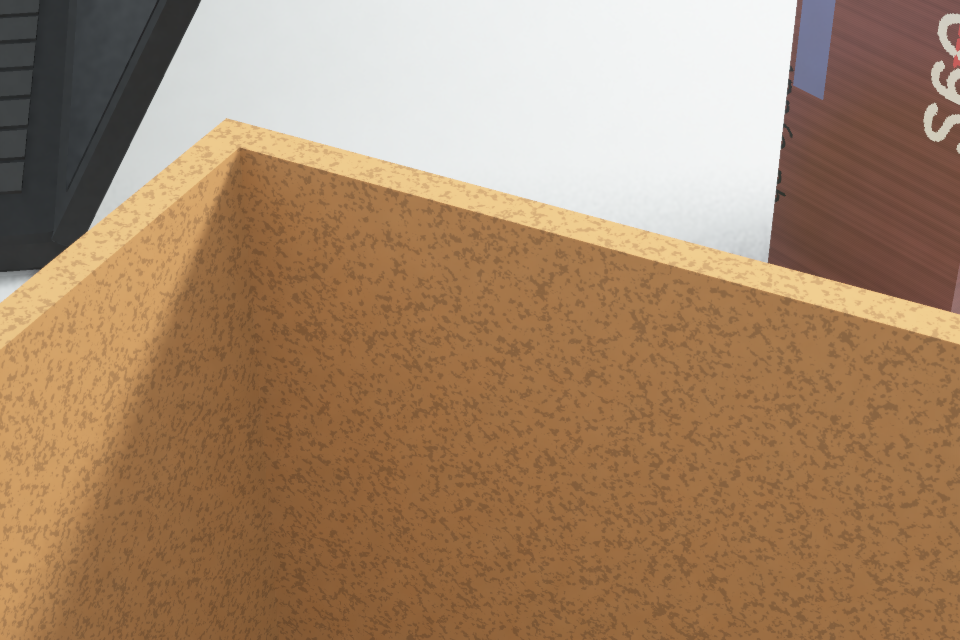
[request] distance camera the point at (554,462)
Options: 0.553 m | 0.267 m | 0.384 m | 0.796 m
[reply] 0.267 m
[request] Please report the distance between the lens and the point at (183,1).
Options: 0.496 m | 0.784 m
[reply] 0.496 m
[request] the point at (848,61) further from lens than the point at (278,616)
Options: Yes | No
[reply] Yes
[request] distance camera the point at (800,542)
Options: 0.075 m | 0.138 m | 0.254 m
[reply] 0.254 m
[request] What distance separates the point at (462,375) from the camera?
Options: 0.142 m | 0.076 m | 0.266 m
[reply] 0.266 m
[request] How far back from the lens is the point at (430,468)?
Options: 0.279 m | 0.148 m | 0.042 m | 0.078 m
[reply] 0.279 m
